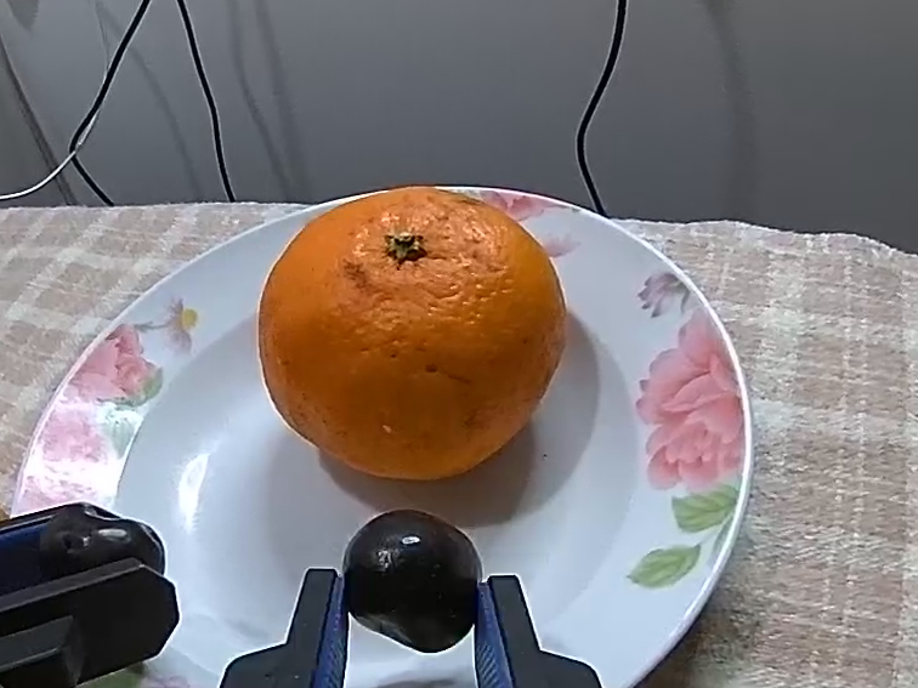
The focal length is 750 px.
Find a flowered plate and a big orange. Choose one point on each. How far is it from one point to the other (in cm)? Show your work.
Flowered plate: pixel (616, 502), depth ≈ 15.8 cm
Big orange: pixel (413, 317), depth ≈ 15.0 cm
Gap in the image plane ≈ 5.9 cm
Depth gap = 15.8 - 15.0 = 0.8 cm
Total distance = sqrt(gap in the image plane^2 + depth gap^2) = sqrt(5.9^2 + 0.8^2) = 6.0 cm
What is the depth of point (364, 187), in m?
0.487
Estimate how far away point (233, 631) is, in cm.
16.5
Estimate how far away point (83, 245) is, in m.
0.322
